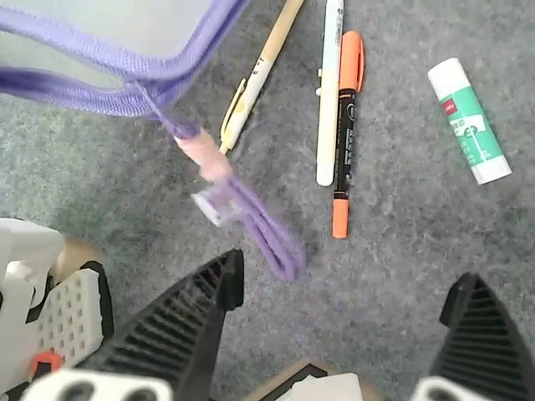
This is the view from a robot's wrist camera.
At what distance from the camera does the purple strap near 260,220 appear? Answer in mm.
266 mm
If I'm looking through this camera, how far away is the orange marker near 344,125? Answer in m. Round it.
0.26 m
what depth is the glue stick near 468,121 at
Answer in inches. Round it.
9 in
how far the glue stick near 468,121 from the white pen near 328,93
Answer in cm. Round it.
9 cm
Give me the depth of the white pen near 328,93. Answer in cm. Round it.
26 cm
